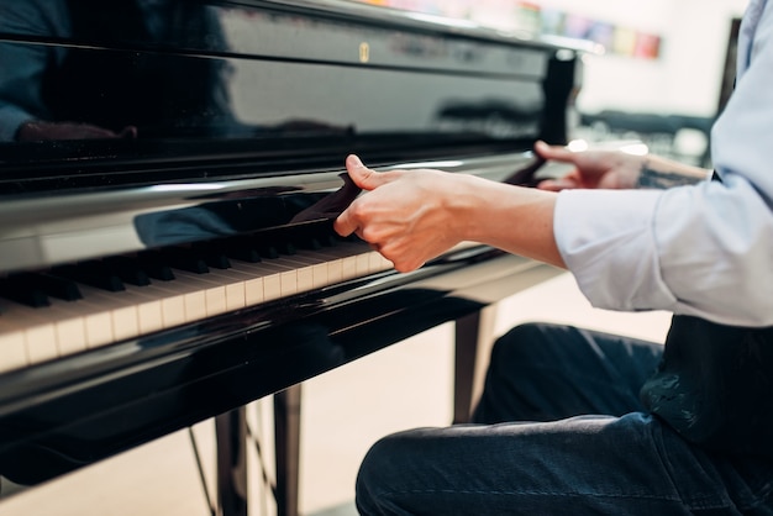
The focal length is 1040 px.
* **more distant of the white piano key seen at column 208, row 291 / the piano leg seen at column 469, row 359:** The piano leg.
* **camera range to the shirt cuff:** 32 inches.
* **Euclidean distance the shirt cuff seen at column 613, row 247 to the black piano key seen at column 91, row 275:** 16 inches.
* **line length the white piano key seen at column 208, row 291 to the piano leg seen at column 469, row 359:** 28 inches.
